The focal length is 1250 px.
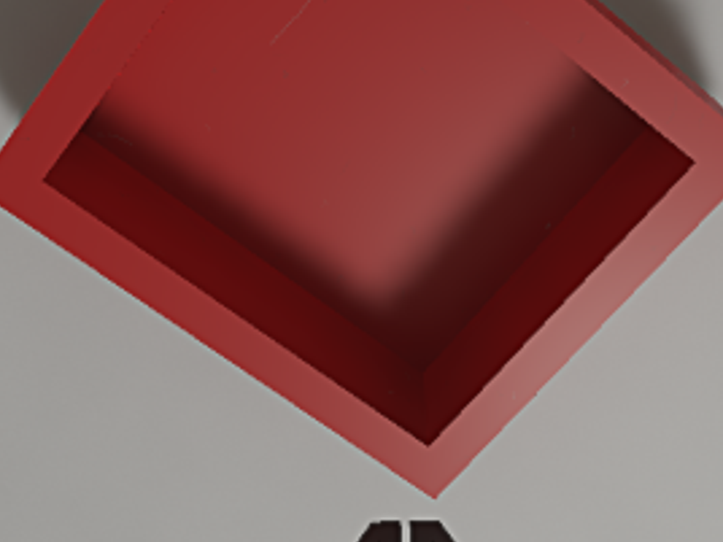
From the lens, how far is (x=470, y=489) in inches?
10.17

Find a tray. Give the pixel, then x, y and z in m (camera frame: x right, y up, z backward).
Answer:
[365, 136], at (0.001, 0.024, -0.226)

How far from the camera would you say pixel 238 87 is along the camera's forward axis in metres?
0.222

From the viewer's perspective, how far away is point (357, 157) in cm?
22.7

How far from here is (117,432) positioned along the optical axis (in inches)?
9.99

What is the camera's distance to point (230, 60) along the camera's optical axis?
0.220 m

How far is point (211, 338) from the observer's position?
0.211m

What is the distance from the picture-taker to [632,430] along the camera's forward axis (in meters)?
0.253
